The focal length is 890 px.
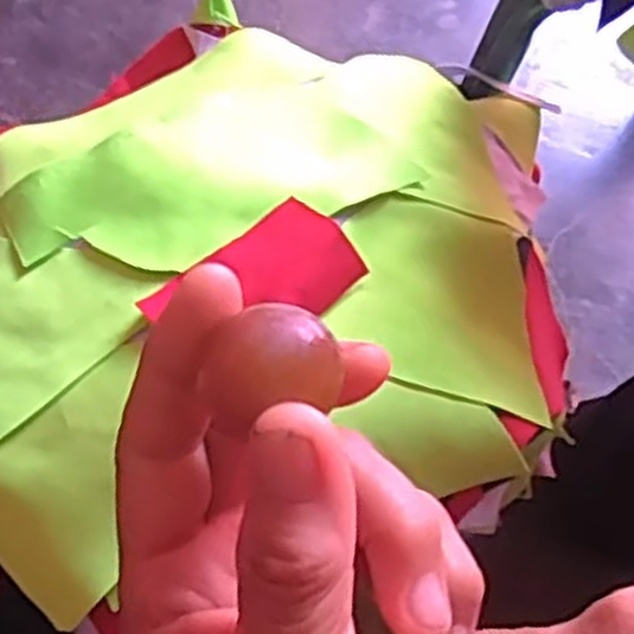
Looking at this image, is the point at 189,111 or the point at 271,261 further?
the point at 189,111

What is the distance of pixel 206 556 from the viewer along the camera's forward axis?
0.187 meters

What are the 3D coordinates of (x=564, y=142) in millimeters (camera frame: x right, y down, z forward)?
(252, -179, 959)

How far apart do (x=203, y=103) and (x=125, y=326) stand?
5.65 inches

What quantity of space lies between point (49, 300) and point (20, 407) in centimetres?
5.8

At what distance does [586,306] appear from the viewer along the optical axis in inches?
34.09

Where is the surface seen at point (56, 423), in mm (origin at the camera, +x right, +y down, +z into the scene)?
(-124, 51, 414)

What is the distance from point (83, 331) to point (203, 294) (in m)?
0.273

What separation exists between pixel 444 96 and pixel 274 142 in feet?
0.389

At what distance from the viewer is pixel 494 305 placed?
0.479m

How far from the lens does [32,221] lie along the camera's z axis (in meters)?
0.467

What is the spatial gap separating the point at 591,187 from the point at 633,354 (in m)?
0.180

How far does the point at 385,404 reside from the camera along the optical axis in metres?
0.431

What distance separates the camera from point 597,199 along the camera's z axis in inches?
35.89

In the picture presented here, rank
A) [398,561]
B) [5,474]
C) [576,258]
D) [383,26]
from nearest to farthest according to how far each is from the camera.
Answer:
[398,561] → [5,474] → [576,258] → [383,26]

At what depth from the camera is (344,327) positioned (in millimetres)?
433

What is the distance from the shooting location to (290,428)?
0.523 feet

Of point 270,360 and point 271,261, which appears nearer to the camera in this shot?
point 270,360

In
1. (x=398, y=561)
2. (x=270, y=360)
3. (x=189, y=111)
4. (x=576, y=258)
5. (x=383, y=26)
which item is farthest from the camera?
(x=383, y=26)

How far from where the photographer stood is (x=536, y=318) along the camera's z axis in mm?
494

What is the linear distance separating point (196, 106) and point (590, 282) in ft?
1.660

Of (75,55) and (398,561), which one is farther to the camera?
(75,55)

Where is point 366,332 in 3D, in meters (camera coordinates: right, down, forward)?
(0.023, 0.008, 0.438)
